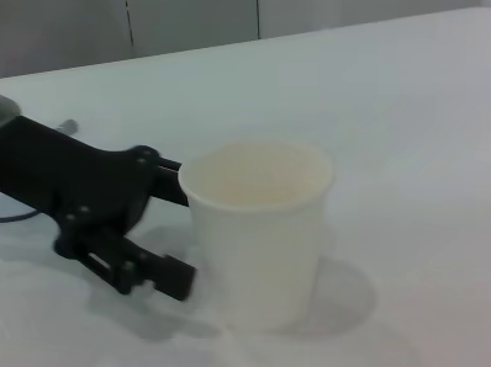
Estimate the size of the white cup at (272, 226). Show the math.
Actual size ≈ 9.7 cm
Endpoints: (246, 142), (300, 317)
Apparent size = √((300 - 246)² + (317 - 142)²) = 183 px
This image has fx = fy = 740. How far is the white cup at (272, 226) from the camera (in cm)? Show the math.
Distance = focal length × actual size / apparent size = 740 × 9.7 / 183 = 39.2 cm
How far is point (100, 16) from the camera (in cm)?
184.6
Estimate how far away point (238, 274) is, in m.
0.366
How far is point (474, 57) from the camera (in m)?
0.686
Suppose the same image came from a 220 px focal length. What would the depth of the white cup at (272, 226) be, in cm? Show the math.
Distance = focal length × actual size / apparent size = 220 × 9.7 / 183 = 11.7 cm
